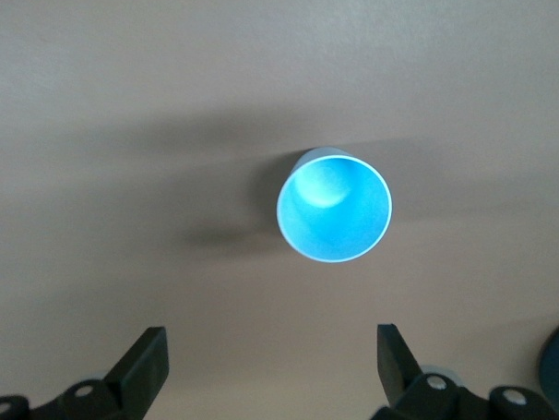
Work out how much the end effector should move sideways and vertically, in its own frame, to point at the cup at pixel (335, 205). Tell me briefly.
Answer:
Go 4.5cm right and 3.7cm up.
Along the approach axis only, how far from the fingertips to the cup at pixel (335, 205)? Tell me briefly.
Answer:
Roughly 15.4cm ahead of the tips.
